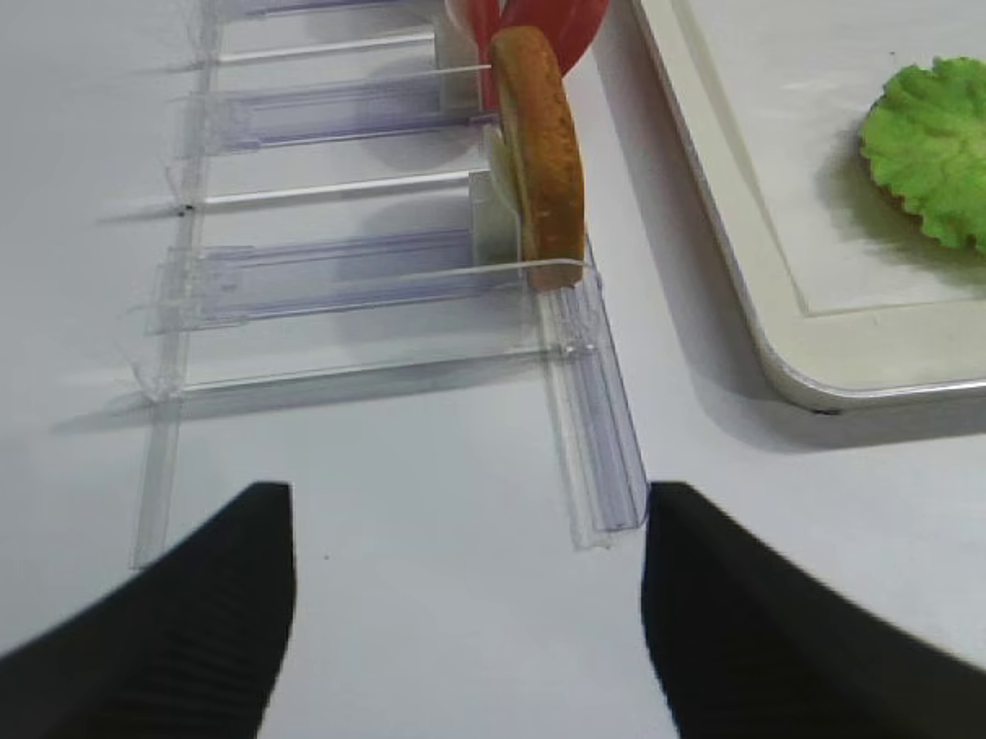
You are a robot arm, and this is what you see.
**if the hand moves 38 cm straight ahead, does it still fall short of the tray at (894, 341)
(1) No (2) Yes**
(1) No

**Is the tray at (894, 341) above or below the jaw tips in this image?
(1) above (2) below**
(1) above

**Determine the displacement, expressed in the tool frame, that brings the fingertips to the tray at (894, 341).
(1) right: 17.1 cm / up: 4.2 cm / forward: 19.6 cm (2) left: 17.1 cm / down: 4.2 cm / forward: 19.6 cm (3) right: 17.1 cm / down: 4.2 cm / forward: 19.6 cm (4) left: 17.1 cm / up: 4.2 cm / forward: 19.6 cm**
(3) right: 17.1 cm / down: 4.2 cm / forward: 19.6 cm

